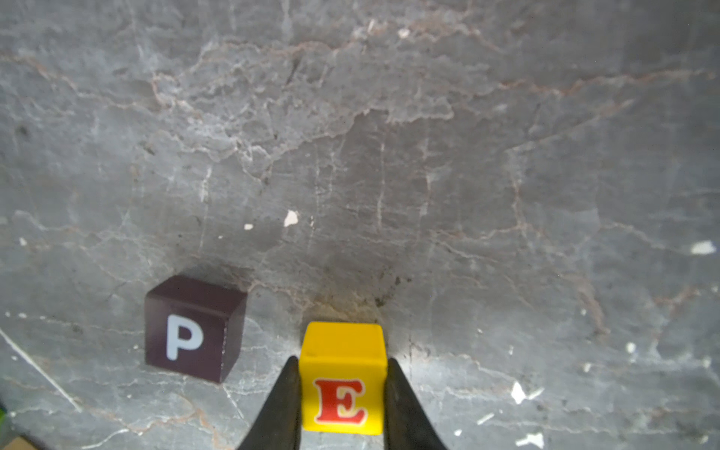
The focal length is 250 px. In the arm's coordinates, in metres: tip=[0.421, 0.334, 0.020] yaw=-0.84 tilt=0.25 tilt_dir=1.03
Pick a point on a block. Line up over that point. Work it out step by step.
Block: at (343, 357)
Spot straight below the gripper: (348, 368)
Offset right in the image ≈ -0.001 m
Offset up in the image ≈ 0.012 m
Image right, in the arm's axes = (cos(yaw), sin(yaw)) = (cos(-0.84), sin(-0.84)) = (0.667, -0.745)
Image up, in the arm's axes = (-sin(yaw), cos(yaw)) = (0.745, 0.667)
Move = offset right × image right + offset up × image up = -0.001 × (0.667, -0.745) + 0.012 × (0.745, 0.667) = (0.008, 0.009) m
Goal = tip + move = (0.421, 0.334) + (0.008, 0.009) = (0.429, 0.343) m
Distance to move = √(0.008² + 0.009²) = 0.012 m
Lined up to begin with (within 0.02 m)? 0.012 < 0.02, so yes
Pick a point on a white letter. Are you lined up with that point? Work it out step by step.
White letter: at (176, 321)
Spot straight below the gripper: (348, 368)
Offset right in the image ≈ -0.060 m
Offset up in the image ≈ 0.020 m
Image right, in the arm's axes = (cos(yaw), sin(yaw)) = (cos(-0.84), sin(-0.84)) = (0.667, -0.745)
Image up, in the arm's axes = (-sin(yaw), cos(yaw)) = (0.745, 0.667)
Move = offset right × image right + offset up × image up = -0.060 × (0.667, -0.745) + 0.020 × (0.745, 0.667) = (-0.025, 0.058) m
Goal = tip + move = (0.421, 0.334) + (-0.025, 0.058) = (0.396, 0.392) m
Distance to move = √((-0.025)² + 0.058²) = 0.063 m
Lined up (within 0.02 m)? 0.063 ≥ 0.02, so no
